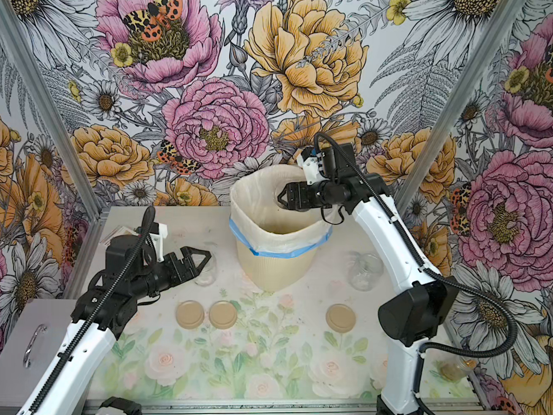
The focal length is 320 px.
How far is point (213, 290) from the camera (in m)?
1.02
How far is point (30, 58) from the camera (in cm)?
83.6
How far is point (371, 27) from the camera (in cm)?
80.9
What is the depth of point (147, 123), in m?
1.00
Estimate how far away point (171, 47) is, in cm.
83.9
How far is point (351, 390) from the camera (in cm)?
82.8
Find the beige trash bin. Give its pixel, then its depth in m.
(274, 278), 1.036 m
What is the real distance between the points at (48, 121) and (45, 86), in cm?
9.7
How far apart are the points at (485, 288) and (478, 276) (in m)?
0.04
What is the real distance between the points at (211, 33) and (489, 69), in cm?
73.2
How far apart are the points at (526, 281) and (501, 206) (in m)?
0.19
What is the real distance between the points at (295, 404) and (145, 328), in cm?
46.0
